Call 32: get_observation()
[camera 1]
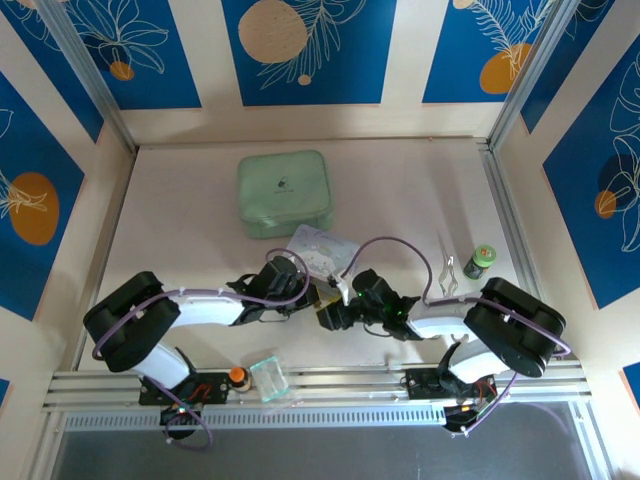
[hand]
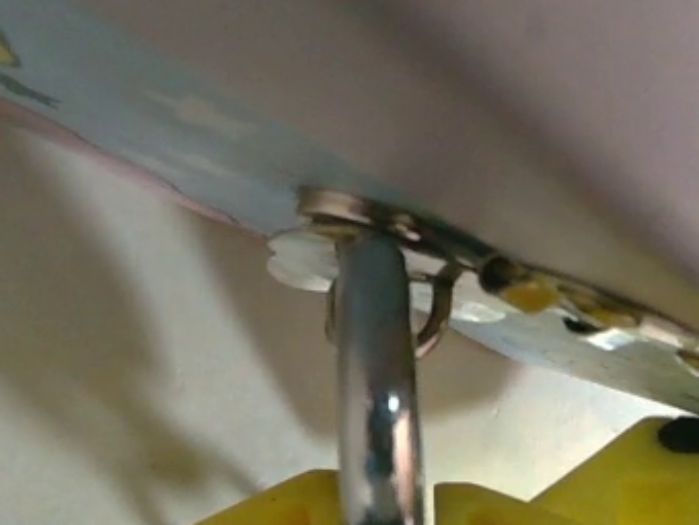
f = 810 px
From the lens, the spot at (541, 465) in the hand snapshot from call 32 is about 162 millimetres away.
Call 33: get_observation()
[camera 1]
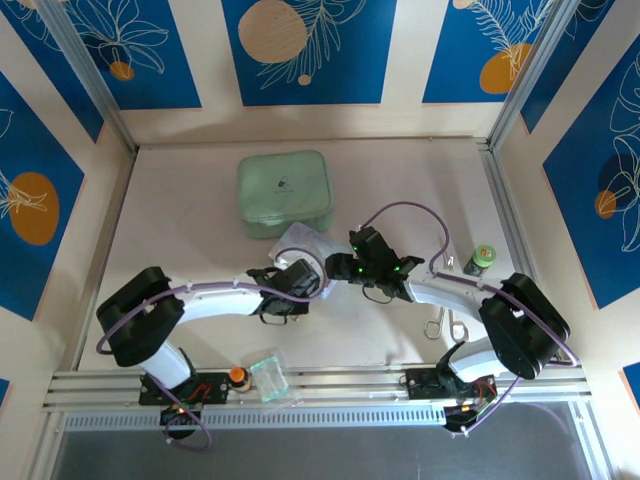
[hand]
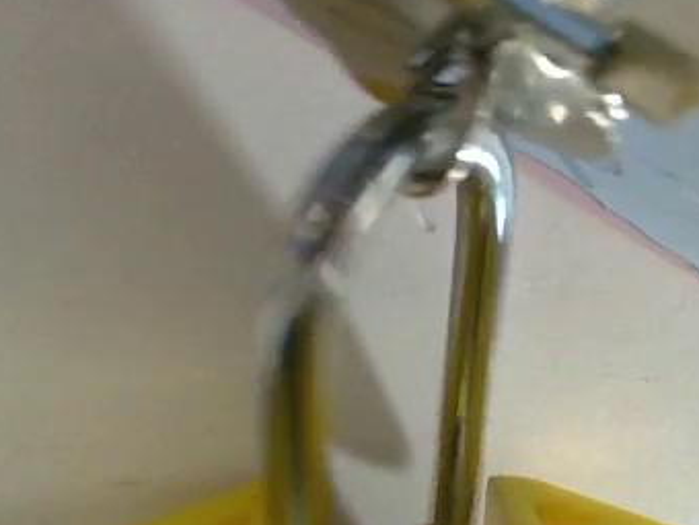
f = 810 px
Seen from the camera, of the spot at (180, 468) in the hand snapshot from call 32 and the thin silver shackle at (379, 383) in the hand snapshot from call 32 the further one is the spot at (180, 468) in the hand snapshot from call 32.
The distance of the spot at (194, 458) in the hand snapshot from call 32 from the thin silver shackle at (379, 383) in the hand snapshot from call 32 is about 48 millimetres.
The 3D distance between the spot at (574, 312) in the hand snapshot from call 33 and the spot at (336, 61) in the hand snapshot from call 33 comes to 42 millimetres.
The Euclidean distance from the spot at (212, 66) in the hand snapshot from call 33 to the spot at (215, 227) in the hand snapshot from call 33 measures 17 millimetres.
